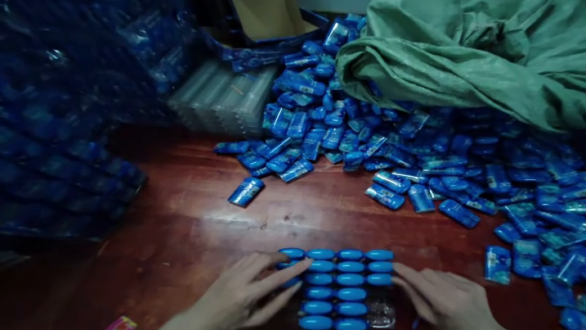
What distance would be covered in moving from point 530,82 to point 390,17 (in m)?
0.242

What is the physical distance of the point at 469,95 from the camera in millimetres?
304

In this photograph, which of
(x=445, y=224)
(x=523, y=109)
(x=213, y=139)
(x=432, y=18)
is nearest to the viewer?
(x=523, y=109)

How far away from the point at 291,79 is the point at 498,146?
41.2 cm

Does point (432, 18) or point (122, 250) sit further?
point (122, 250)

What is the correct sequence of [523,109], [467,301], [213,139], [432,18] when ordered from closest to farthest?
[467,301] < [523,109] < [432,18] < [213,139]

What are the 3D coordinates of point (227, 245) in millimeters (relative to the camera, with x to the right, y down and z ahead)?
(-102, 172, 432)

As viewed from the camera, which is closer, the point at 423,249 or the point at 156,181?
the point at 423,249

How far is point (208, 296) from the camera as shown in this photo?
0.974ft

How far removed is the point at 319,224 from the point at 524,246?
1.105ft

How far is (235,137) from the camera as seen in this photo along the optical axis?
0.611 m

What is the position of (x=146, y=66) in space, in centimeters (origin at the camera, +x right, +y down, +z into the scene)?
(-23.1, -21.1, 46.2)

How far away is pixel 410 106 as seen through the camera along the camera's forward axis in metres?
0.443

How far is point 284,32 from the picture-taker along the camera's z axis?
0.543 meters

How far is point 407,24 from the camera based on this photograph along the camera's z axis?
1.207 feet

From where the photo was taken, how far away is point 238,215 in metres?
0.466

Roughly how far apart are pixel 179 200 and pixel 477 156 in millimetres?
551

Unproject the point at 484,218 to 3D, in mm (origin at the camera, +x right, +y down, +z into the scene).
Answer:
(347, 130, 416)

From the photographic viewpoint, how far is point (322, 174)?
1.667 ft

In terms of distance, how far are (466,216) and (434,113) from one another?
0.256 m

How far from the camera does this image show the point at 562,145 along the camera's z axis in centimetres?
38.7

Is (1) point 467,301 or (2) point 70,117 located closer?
(1) point 467,301

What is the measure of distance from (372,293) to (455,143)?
1.190 feet
